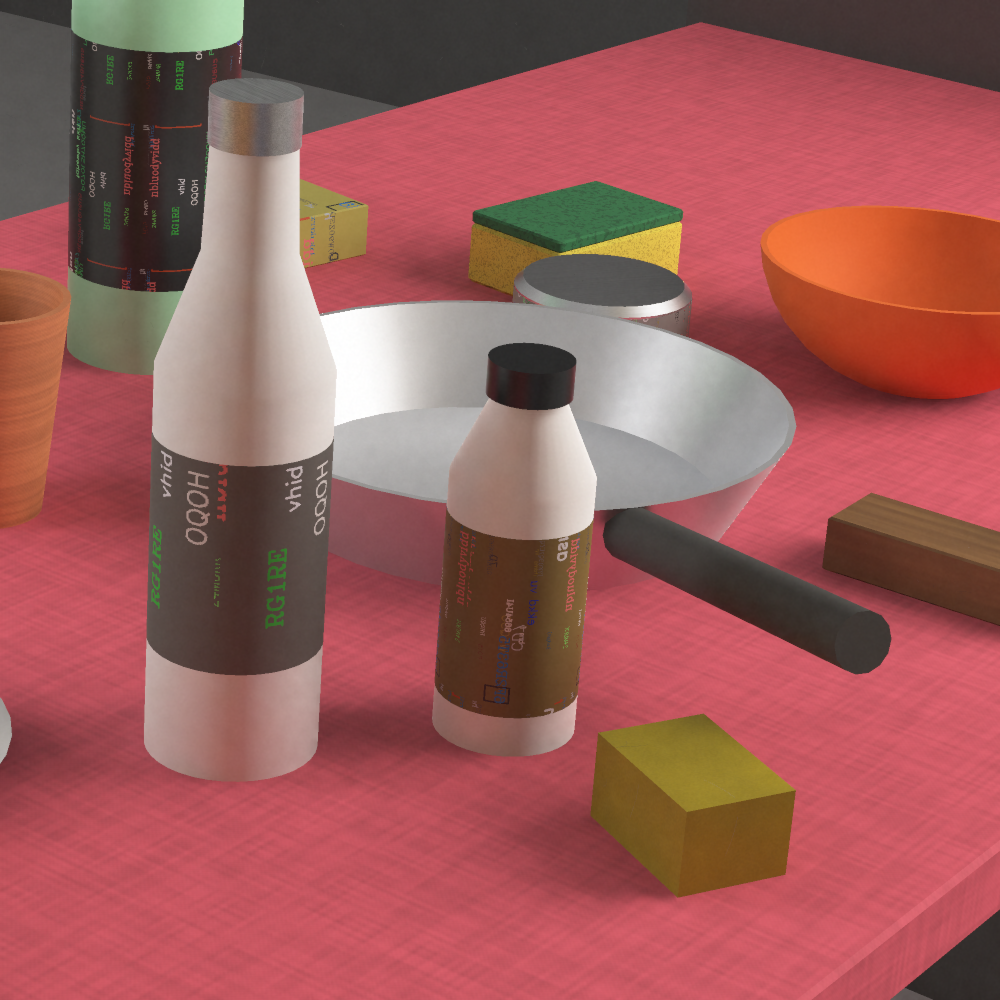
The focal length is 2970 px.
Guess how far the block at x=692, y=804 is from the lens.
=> 94.3 centimetres
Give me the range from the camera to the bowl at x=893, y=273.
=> 147.4 centimetres
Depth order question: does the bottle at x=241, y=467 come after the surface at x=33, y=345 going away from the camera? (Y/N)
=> N
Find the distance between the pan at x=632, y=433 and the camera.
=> 131.2 centimetres
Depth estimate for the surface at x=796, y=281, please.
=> 136.1 centimetres
